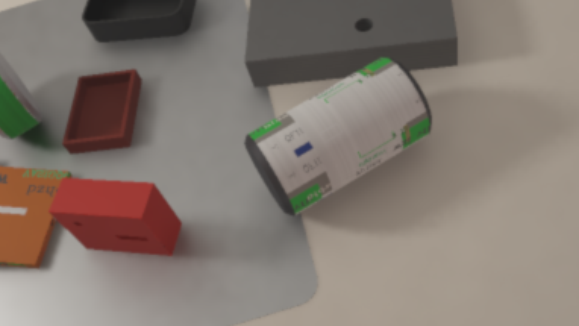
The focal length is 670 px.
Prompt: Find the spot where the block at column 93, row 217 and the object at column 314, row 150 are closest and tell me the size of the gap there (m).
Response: 0.067

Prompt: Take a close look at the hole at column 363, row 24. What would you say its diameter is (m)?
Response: 0.015

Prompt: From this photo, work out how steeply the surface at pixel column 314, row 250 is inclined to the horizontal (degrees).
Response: 3

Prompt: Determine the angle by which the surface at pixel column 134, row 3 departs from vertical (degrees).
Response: 89

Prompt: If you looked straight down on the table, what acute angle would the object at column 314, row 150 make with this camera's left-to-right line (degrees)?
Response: 29

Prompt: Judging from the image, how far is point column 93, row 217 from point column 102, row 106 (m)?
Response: 0.156

